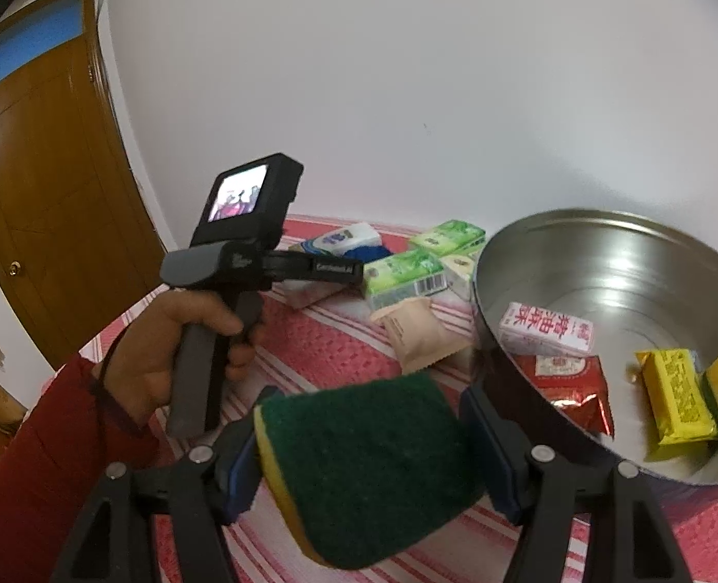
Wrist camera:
[INFO] deeper object, the round metal tin at [632, 278] vs the scouring sponge at [369, 469]: the round metal tin
[INFO] camera-to-surface at [173, 356] distance: 184 mm
[INFO] the surface at [253, 472] depth: 81 mm
[INFO] deeper object, the surface at [368, 444] vs the surface at [635, 328]: the surface at [635, 328]
